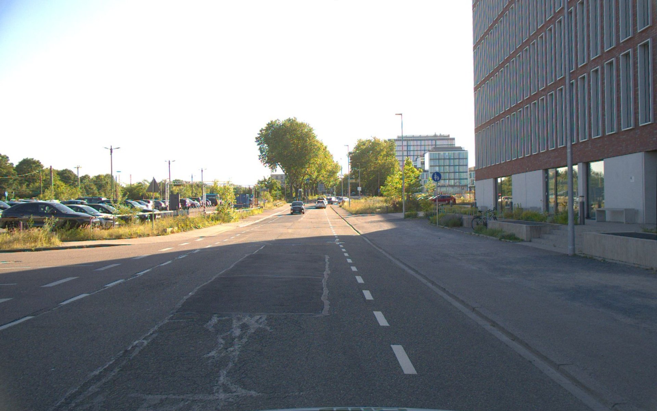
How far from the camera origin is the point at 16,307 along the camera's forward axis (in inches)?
364

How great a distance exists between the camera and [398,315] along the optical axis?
25.9 ft

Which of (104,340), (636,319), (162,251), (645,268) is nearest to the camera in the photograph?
(104,340)

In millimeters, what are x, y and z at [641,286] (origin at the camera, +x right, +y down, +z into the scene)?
(5623, 1469, 10094)

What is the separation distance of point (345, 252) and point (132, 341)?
1266cm

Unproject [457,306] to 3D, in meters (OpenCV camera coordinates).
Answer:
(2.00, 1.61, 8.98)

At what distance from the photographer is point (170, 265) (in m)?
15.1

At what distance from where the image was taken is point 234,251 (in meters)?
18.3

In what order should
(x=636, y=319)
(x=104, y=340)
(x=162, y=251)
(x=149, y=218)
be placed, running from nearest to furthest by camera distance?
(x=104, y=340), (x=636, y=319), (x=162, y=251), (x=149, y=218)

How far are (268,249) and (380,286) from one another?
851 centimetres

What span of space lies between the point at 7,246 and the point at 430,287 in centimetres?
1936

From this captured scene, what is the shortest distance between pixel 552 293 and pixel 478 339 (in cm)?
359

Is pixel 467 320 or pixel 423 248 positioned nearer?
pixel 467 320

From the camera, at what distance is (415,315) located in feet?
26.1

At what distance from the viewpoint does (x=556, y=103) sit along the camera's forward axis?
29473 millimetres

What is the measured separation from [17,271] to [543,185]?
2670 centimetres

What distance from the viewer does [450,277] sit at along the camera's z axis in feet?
38.4

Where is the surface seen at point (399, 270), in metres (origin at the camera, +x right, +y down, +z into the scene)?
(1.63, 1.62, 13.67)

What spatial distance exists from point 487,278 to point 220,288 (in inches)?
219

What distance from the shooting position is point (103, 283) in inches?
464

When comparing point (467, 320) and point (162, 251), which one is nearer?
point (467, 320)

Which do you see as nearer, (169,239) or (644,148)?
(644,148)

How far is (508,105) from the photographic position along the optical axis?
1514 inches
